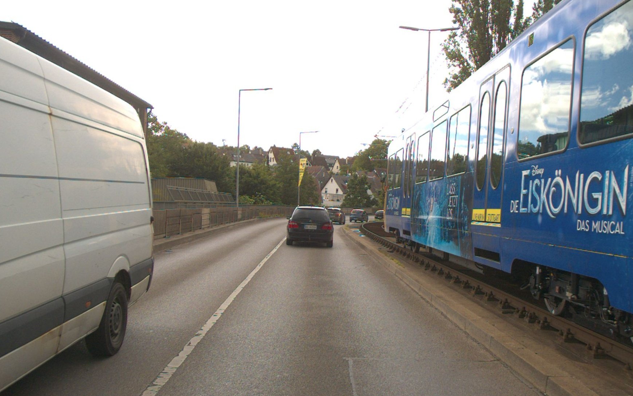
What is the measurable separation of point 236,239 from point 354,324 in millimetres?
17354

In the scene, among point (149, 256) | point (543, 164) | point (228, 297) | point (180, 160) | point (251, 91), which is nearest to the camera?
point (543, 164)

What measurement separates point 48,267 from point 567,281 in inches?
205

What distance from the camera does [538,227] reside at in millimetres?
6496

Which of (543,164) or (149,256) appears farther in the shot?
(149,256)

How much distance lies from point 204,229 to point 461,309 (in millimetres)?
19740

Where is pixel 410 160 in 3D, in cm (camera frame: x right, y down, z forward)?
(254, -97, 1579)

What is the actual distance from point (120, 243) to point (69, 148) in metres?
1.36

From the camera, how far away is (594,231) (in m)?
5.23

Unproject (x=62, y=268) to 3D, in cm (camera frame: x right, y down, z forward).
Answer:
(-191, 50, 449)

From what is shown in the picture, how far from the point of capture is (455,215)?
10.4 metres

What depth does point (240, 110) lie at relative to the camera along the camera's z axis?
4979 cm

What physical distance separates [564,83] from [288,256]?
12.4 m

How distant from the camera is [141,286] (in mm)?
6615

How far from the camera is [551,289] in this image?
6997 mm

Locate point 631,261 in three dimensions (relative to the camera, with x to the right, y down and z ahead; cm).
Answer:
(252, 48, 465)

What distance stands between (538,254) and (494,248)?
64.8 inches

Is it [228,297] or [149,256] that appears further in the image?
[228,297]

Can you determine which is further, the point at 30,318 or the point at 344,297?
the point at 344,297

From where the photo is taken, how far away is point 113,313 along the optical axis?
18.9ft

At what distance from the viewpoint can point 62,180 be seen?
15.1 ft

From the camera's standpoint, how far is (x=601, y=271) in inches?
203

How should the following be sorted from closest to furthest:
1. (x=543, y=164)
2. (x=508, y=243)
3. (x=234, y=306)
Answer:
(x=543, y=164) → (x=508, y=243) → (x=234, y=306)
